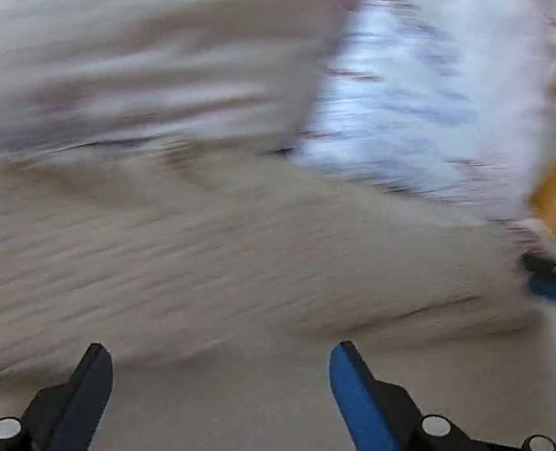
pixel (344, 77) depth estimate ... 353 millimetres.
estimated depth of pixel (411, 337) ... 252 millimetres.
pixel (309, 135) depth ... 371 millimetres.
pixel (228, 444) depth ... 153 millimetres.
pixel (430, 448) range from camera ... 68 millimetres.
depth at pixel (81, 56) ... 205 millimetres.
